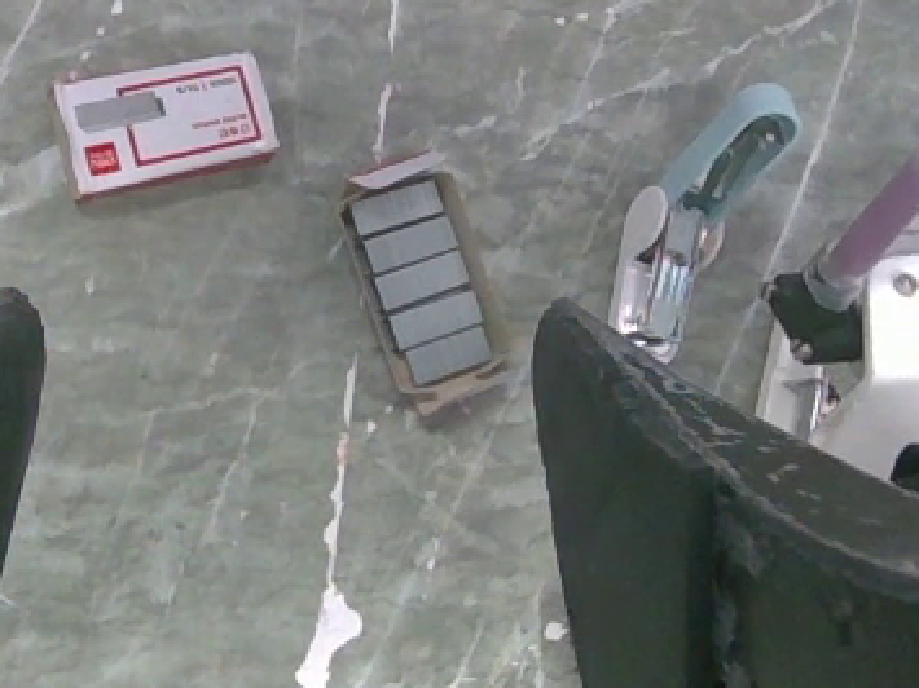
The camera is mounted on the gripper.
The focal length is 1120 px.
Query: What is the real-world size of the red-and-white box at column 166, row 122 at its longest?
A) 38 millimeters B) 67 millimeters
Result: B
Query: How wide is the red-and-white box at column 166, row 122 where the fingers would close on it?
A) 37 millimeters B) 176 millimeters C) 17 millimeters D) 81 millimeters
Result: A
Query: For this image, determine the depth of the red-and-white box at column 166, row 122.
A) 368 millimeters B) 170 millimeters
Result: A
